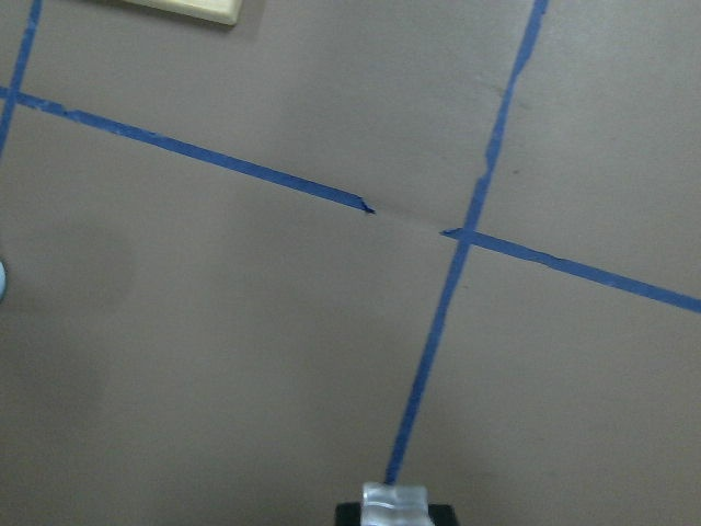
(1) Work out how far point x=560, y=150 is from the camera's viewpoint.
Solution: Roughly 36.8 centimetres.
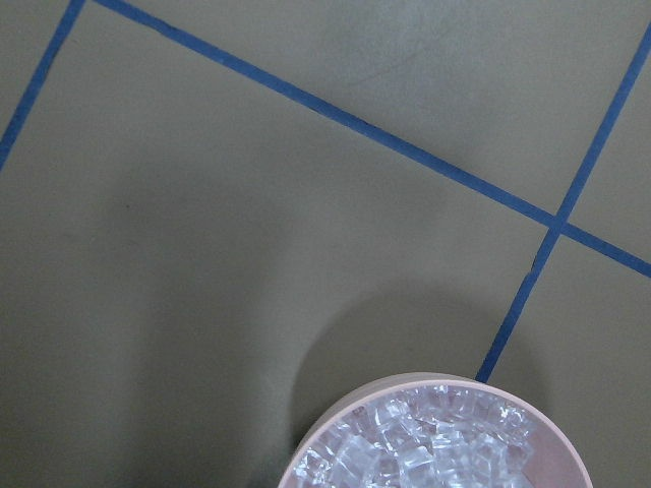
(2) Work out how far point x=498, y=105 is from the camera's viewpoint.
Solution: Roughly 36.7 centimetres.
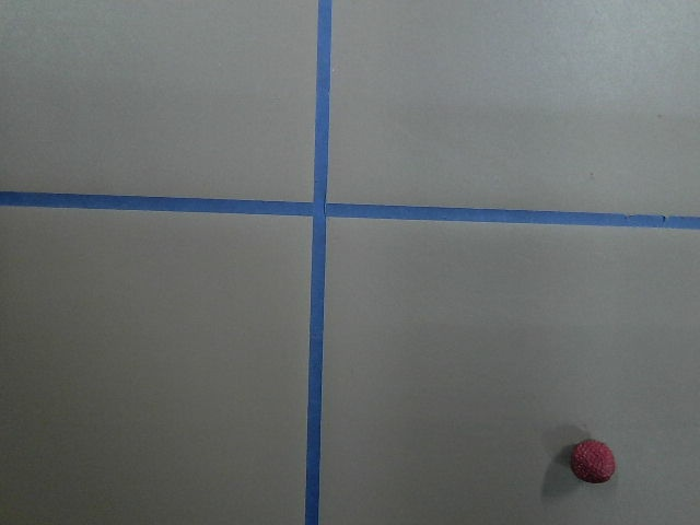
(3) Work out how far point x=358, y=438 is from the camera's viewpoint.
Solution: Roughly 37.2 centimetres.
